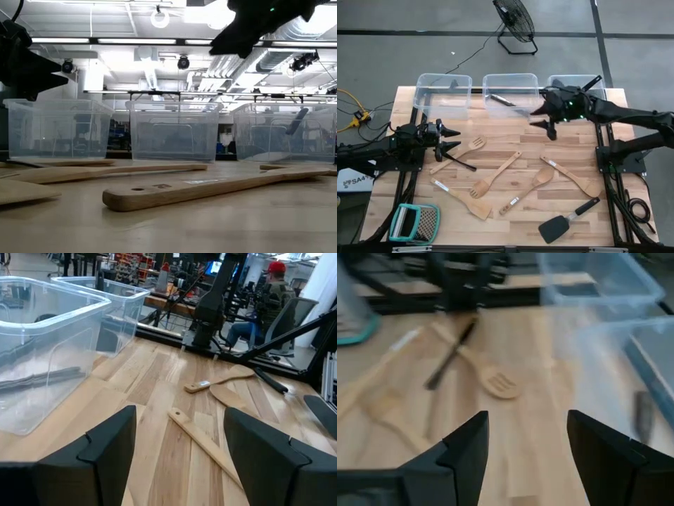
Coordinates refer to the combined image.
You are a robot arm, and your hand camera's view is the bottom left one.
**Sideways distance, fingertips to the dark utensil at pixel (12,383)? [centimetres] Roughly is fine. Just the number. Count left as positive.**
18

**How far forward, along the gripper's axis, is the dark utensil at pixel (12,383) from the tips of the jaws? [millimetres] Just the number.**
149

